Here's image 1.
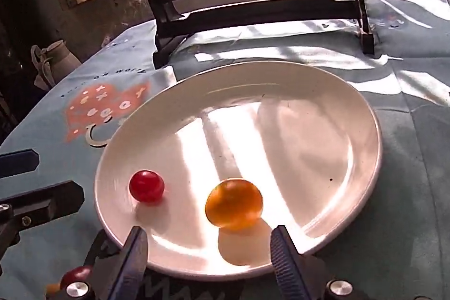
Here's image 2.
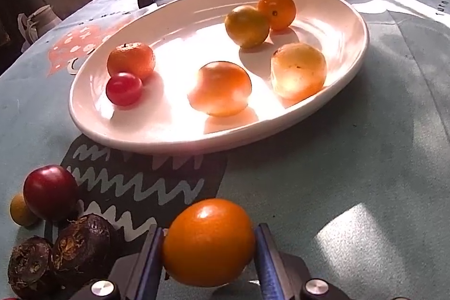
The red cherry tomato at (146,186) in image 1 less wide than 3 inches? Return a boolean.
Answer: True
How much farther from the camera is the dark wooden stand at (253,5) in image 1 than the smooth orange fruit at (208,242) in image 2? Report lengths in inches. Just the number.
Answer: 13.1
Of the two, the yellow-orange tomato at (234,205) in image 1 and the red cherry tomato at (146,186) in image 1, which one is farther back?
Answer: red cherry tomato
